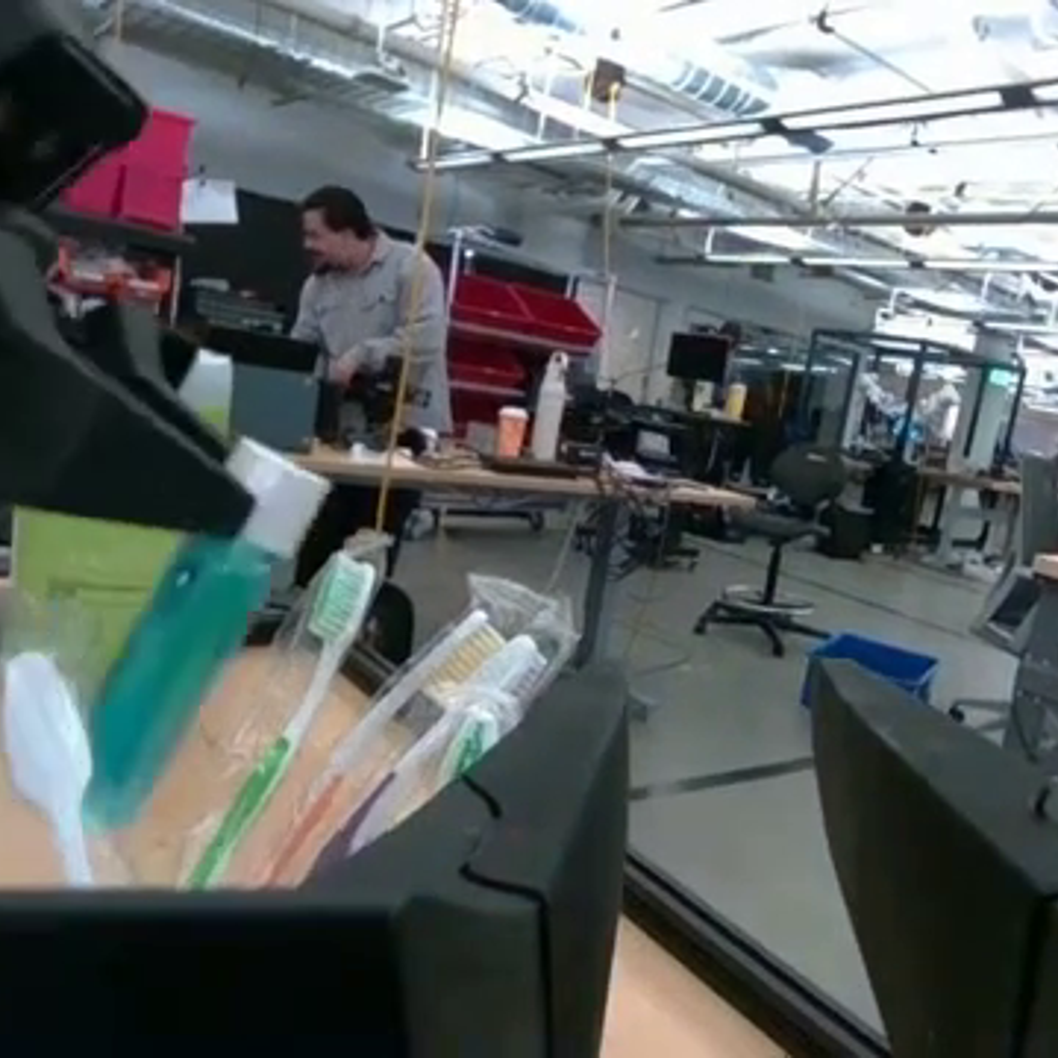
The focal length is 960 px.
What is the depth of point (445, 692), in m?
0.274
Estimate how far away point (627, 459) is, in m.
3.360
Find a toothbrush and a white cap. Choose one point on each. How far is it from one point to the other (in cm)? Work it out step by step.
Toothbrush: pixel (45, 736), depth ≈ 17.8 cm
White cap: pixel (286, 489), depth ≈ 22.2 cm
Offset across the image ≈ 5.7 cm
Depth offset = 22.2 - 17.8 = 4.4 cm
Total distance = √(offset across the image² + depth offset²) = √(5.7² + 4.4²) = 7.2 cm
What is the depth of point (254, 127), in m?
4.886
